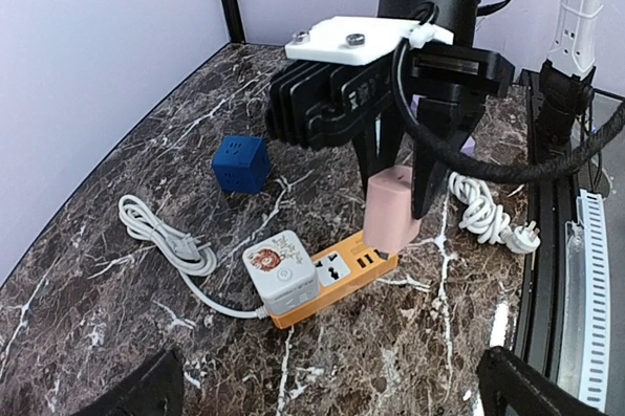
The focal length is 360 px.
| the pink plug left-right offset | right by 32 mm |
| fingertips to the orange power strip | 288 mm |
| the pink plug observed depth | 204 mm |
